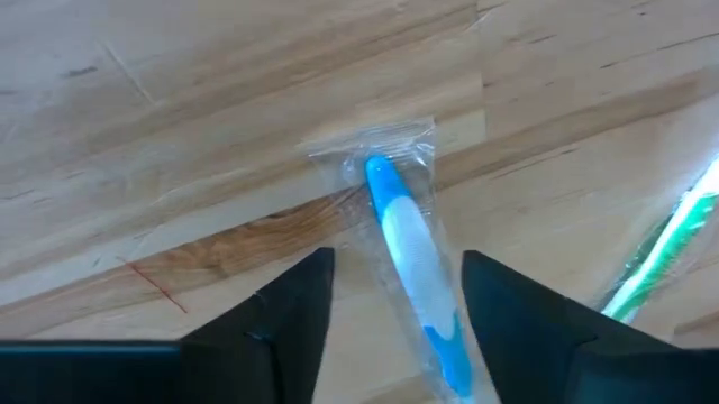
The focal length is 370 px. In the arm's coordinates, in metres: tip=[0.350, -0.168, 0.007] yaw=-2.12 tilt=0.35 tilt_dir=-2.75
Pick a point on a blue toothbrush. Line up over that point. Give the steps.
Blue toothbrush: at (407, 253)
Going straight down, the gripper lands at: (395, 268)
Gap right in the image: about 0.000 m
Gap up in the image: about 0.012 m
Image right, in the arm's axes = (cos(yaw), sin(yaw)) = (cos(-2.12), sin(-2.12)) = (-0.522, -0.853)
Image up, in the arm's axes = (-sin(yaw), cos(yaw)) = (0.853, -0.522)
Move = gap right * image right + gap up * image up = 0.000 * (-0.522, -0.853) + 0.012 * (0.853, -0.522) = (0.010, -0.006) m
New position = tip + move = (0.350, -0.168) + (0.010, -0.006) = (0.360, -0.174) m
Length of the move = sqrt(0.010^2 + (-0.006)^2) = 0.012 m
Already lined up (within 0.02 m)? 0.012 < 0.02, so yes
